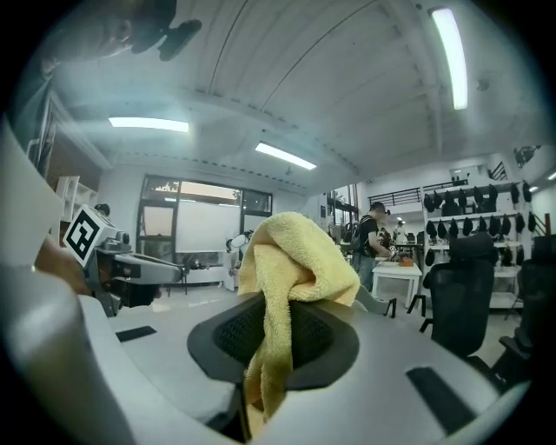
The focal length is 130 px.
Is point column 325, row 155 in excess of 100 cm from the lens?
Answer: yes
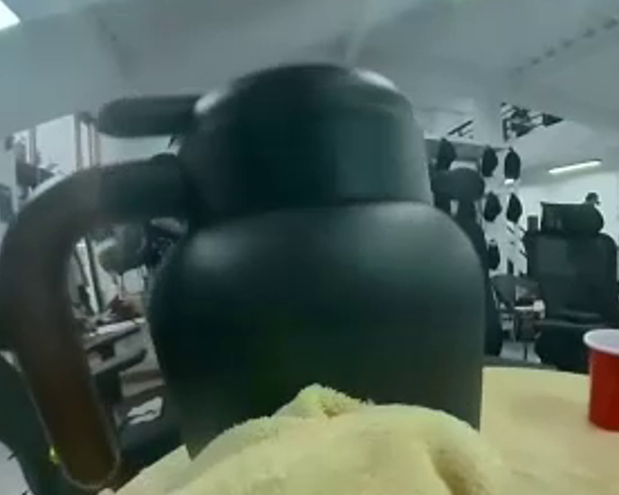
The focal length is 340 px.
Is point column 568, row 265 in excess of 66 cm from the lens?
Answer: yes
